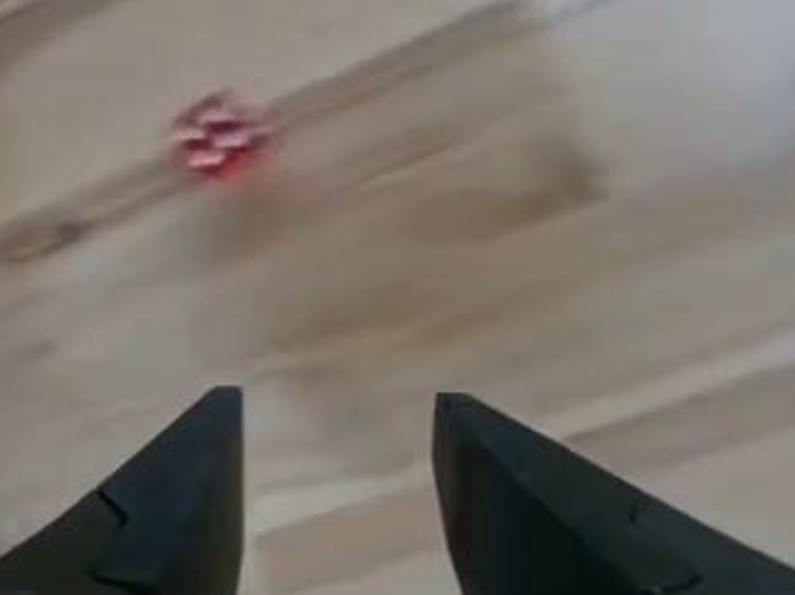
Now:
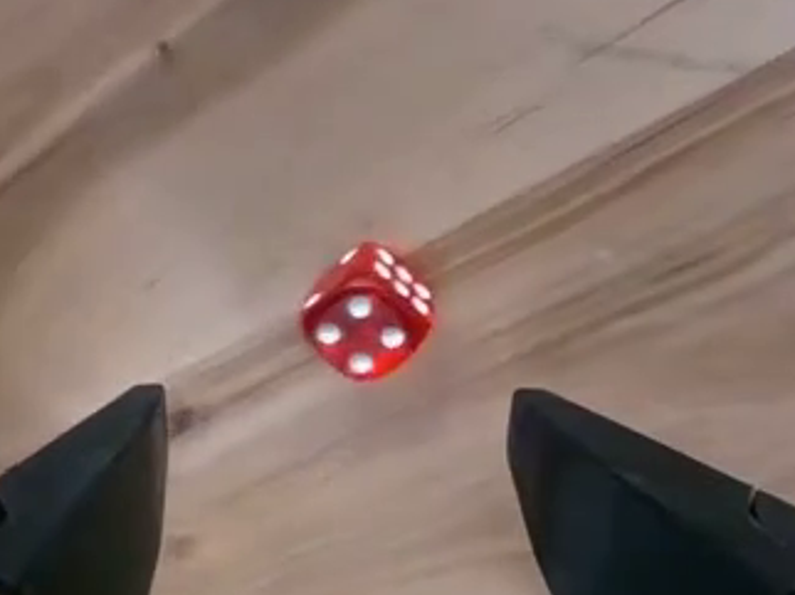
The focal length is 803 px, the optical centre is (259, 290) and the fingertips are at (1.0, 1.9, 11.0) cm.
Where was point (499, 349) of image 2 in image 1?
[308, 187]
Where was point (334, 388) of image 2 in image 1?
[191, 209]
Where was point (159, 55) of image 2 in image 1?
out of view
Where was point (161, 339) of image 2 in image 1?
[69, 163]
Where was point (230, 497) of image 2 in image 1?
[94, 304]
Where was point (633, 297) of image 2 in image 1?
[392, 159]
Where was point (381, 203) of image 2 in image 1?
[241, 73]
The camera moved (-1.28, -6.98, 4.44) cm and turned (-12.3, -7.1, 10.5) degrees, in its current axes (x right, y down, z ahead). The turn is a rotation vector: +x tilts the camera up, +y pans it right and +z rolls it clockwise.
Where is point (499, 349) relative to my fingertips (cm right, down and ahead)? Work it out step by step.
Match in image 1: (308, 187)
Lens distortion: small
Corrected for the turn = (308, 187) rotated by (12.3, 7.1, -10.5) degrees = (377, -16)
Shift in y = -16 - 349 = -365 px
Pixels from centre = -16 - 290 = -306 px
Depth = (focal length * move down - pixels from centre * move ahead) / shift = (803 * (-6.98) - (-306) * 4.44) / (-365) = (-5604.94 - (-1358.64)) / (-365) = -4246.3 / (-365) = 11.6 cm
Right of the camera = (x - centre x) * depth / focal length = (499 - 259) * 11.6 / 803 = 3.5 cm
Down from the camera = (y - centre y) * depth / focal length = (349 - 290) * 11.6 / 803 = 0.9 cm
From the fingertips = (right, down, depth) - fingertips = (3.5, 0.9, 11.6) - (1.0, 1.9, 11.0) = (2.5, -1.0, 0.6) cm
Between the fingers? maybe
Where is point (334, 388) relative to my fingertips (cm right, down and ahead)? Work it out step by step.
Match in image 1: (191, 209)
Lens distortion: small
Corrected for the turn = (191, 209) rotated by (12.3, 7.1, -10.5) degrees = (259, 35)
Shift in y = 35 - 388 = -353 px
Pixels from centre = 35 - 290 = -255 px
Depth = (focal length * move down - pixels from centre * move ahead) / shift = (803 * (-6.98) - (-255) * 4.44) / (-353) = (-5604.94 - (-1132.2)) / (-353) = -4472.74 / (-353) = 12.7 cm
Right of the camera = (x - centre x) * depth / focal length = (334 - 259) * 12.7 / 803 = 1.2 cm
Down from the camera = (y - centre y) * depth / focal length = (388 - 290) * 12.7 / 803 = 1.5 cm
From the fingertips = (right, down, depth) - fingertips = (1.2, 1.5, 12.7) - (1.0, 1.9, 11.0) = (0.2, -0.4, 1.7) cm
Between the fingers? no
